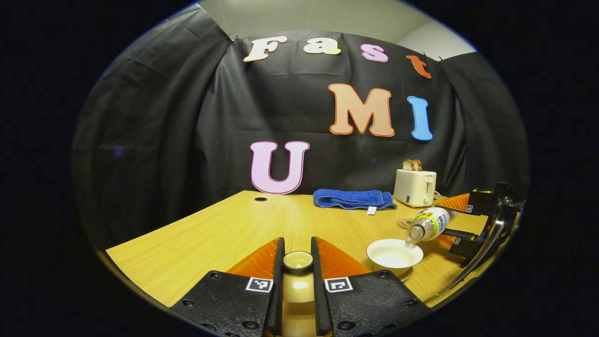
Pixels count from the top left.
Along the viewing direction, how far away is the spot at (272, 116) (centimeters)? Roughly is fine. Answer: About 82 centimeters
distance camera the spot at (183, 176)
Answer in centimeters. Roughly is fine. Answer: About 63 centimeters
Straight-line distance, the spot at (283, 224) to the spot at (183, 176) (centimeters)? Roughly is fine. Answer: About 62 centimeters
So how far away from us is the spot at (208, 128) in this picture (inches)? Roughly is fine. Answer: About 30 inches
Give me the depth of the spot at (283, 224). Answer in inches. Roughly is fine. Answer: About 15 inches
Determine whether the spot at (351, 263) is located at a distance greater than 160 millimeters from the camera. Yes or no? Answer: No
